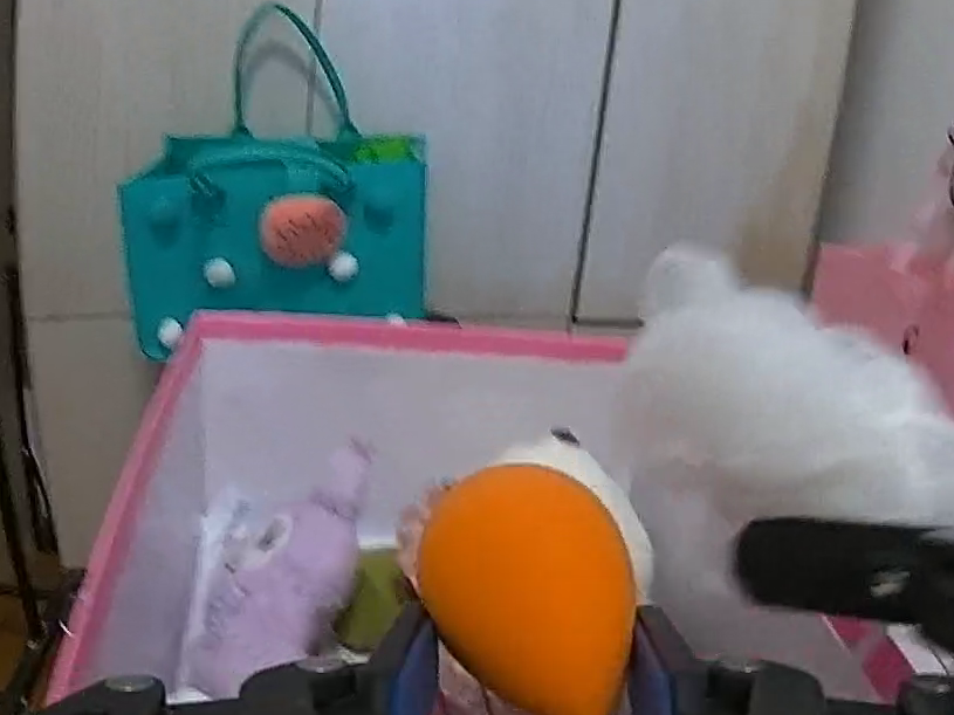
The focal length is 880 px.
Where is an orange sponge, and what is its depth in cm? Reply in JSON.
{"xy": [524, 568], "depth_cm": 14.1}
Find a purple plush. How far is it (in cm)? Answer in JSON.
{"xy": [278, 589], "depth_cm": 28.4}
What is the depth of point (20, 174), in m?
0.867
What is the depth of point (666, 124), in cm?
106.0
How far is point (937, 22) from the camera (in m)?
0.927
